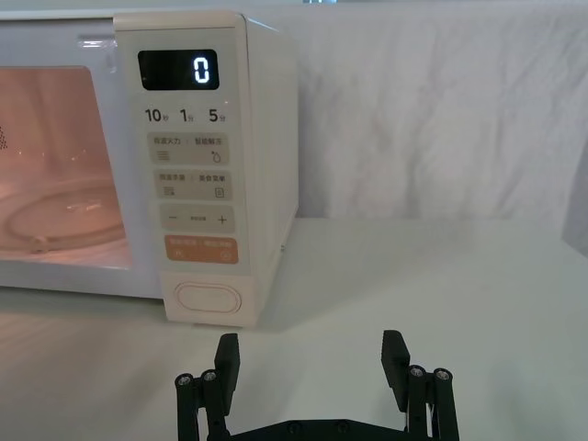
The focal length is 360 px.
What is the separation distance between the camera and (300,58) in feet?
1.78

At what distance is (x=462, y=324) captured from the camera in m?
0.33

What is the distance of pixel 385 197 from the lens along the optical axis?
0.62 m

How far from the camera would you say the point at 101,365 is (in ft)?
0.94

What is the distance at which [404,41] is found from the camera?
52.3 cm

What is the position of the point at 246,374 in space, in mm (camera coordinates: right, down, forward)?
(-36, 118, 280)

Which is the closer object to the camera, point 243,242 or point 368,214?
point 243,242

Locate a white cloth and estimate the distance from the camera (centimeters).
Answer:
(431,120), 56.3 centimeters

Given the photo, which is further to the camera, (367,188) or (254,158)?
(367,188)

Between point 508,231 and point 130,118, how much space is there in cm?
49.9

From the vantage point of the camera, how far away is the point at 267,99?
29.6 cm

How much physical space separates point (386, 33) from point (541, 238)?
0.36 metres

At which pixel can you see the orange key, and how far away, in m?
[201, 249], 0.282 m

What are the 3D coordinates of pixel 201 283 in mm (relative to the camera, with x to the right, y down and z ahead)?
(-75, 49, 295)

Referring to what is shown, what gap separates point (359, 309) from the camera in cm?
35.4

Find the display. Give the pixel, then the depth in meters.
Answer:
[179,70], 0.229 meters

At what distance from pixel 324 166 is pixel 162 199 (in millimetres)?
376

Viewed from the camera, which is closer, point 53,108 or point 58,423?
point 58,423

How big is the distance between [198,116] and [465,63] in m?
0.46

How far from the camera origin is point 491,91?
53.6 cm

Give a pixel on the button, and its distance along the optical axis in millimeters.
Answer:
[209,298], 301 millimeters
